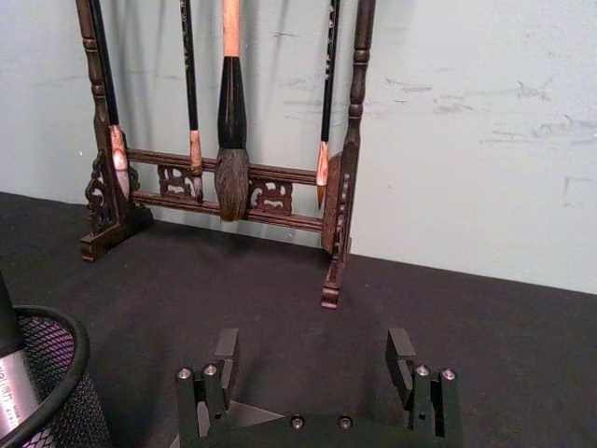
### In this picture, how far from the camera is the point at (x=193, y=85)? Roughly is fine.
In this image, the depth of the point at (x=193, y=85) is roughly 0.31 m.

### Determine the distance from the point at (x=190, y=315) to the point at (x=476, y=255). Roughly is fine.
A string stretched from the point at (x=190, y=315) to the point at (x=476, y=255) would measure 0.28 m.

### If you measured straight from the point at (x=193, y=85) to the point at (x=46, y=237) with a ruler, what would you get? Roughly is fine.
The Euclidean distance from the point at (x=193, y=85) to the point at (x=46, y=237) measures 0.26 m.

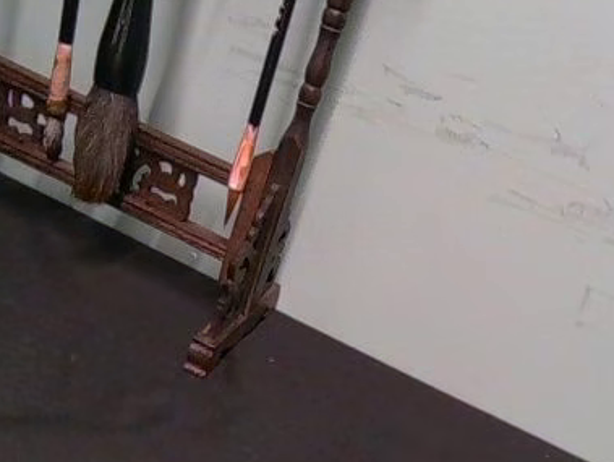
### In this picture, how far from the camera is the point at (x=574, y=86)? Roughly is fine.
In this image, the depth of the point at (x=574, y=86) is roughly 0.34 m.

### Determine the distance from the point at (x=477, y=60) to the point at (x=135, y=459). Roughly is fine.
A string stretched from the point at (x=477, y=60) to the point at (x=135, y=459) would measure 0.27 m.

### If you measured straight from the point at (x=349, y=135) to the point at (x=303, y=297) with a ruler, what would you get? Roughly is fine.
The Euclidean distance from the point at (x=349, y=135) to the point at (x=303, y=297) measures 0.12 m.

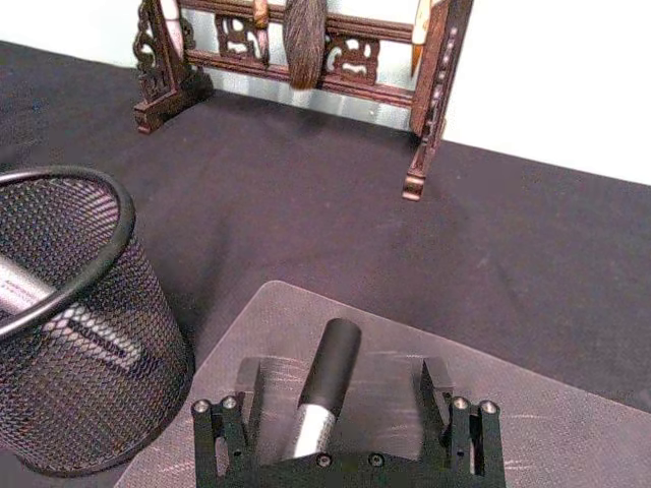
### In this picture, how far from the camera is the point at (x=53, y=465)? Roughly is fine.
In this image, the depth of the point at (x=53, y=465) is roughly 0.16 m.

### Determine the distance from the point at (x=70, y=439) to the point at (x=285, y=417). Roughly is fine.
A string stretched from the point at (x=70, y=439) to the point at (x=285, y=417) would measure 0.08 m.

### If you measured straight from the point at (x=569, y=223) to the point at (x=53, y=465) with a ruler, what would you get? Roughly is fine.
The Euclidean distance from the point at (x=569, y=223) to the point at (x=53, y=465) measures 0.33 m.

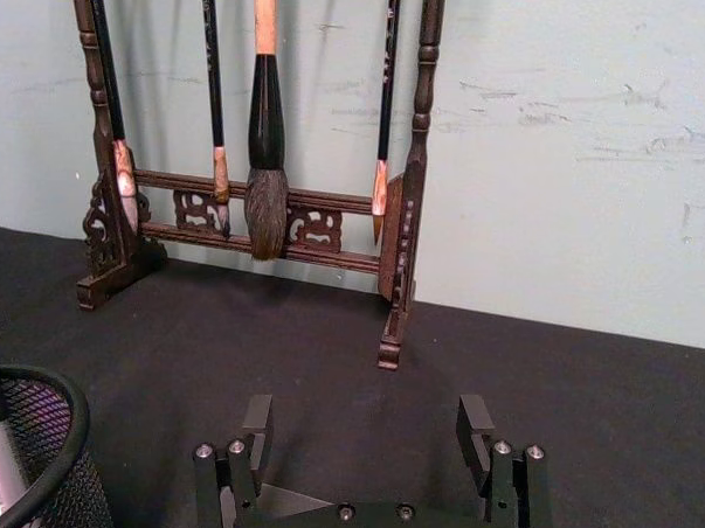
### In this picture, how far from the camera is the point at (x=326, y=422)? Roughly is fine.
In this image, the depth of the point at (x=326, y=422) is roughly 0.27 m.

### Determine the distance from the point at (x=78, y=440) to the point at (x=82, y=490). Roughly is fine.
A string stretched from the point at (x=78, y=440) to the point at (x=82, y=490) would measure 0.02 m.

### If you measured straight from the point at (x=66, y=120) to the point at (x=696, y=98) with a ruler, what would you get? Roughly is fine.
The Euclidean distance from the point at (x=66, y=120) to the point at (x=696, y=98) measures 0.53 m.

